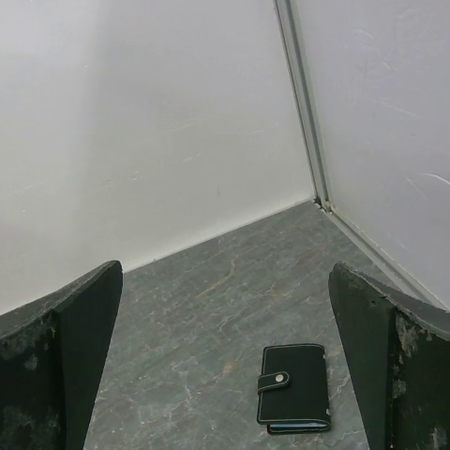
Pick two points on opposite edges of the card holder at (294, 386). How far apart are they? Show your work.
Physical size: about 8.0 cm
Edges: (258, 388), (327, 388)
Apparent size = 327 - 258 = 69 px
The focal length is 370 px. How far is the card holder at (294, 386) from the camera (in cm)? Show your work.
Depth = focal length * physical size / apparent size = 370 * 8.0 / 69 = 42.9 cm
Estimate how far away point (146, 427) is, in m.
0.46
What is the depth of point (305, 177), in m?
0.81
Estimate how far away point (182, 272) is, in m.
0.72
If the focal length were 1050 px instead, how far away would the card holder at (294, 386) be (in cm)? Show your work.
Depth = focal length * physical size / apparent size = 1050 * 8.0 / 69 = 121.7 cm
